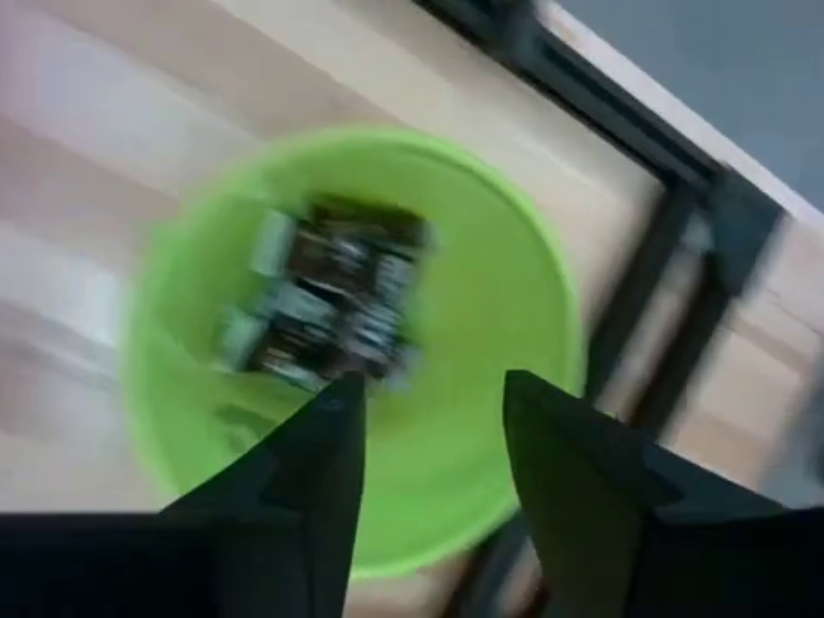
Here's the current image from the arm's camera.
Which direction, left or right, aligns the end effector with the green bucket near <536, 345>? Right
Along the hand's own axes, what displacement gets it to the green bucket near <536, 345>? 4.2 cm to the right, 3.3 cm down, 9.7 cm forward
